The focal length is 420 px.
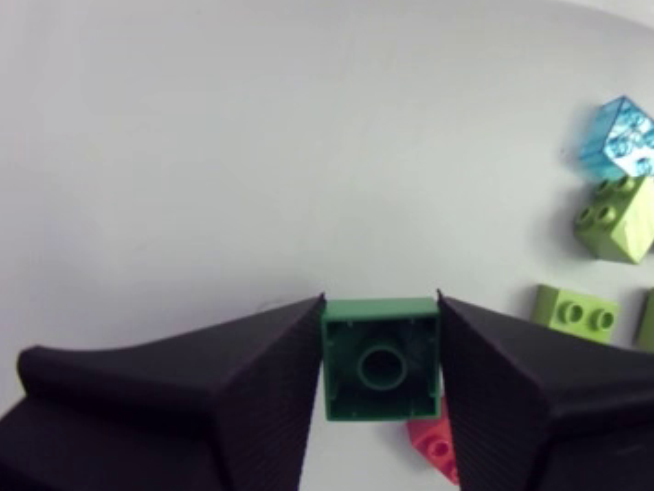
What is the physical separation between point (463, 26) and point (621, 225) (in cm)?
10.9

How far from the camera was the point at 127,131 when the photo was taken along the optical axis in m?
0.18

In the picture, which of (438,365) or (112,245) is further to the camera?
(112,245)

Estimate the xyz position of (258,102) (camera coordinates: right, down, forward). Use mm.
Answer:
(-31, -60, 169)

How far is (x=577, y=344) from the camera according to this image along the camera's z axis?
59mm

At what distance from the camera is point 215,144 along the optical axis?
0.563ft

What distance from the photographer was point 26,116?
0.601 feet

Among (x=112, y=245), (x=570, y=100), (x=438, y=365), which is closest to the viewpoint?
(x=438, y=365)

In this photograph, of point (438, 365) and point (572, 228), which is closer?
point (438, 365)

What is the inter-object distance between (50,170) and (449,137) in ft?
0.65

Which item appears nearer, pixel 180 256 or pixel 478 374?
pixel 478 374

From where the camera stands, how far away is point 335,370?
0.11 meters

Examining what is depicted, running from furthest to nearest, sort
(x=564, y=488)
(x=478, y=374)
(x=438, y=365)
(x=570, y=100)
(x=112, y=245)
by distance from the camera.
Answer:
(x=112, y=245) → (x=570, y=100) → (x=438, y=365) → (x=478, y=374) → (x=564, y=488)

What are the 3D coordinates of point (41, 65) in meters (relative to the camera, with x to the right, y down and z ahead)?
(-0.168, -0.095, 0.181)

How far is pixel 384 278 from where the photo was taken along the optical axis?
0.548 feet

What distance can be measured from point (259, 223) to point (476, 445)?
12.5cm

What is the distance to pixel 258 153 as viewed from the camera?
0.558ft

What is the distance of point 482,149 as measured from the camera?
0.527ft

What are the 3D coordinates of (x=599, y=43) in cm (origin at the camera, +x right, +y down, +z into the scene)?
(13.0, -9.5, 15.1)

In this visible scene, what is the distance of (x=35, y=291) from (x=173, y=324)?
0.09 meters

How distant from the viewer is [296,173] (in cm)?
16.9

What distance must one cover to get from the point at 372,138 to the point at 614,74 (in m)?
0.12

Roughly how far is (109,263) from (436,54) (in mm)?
177
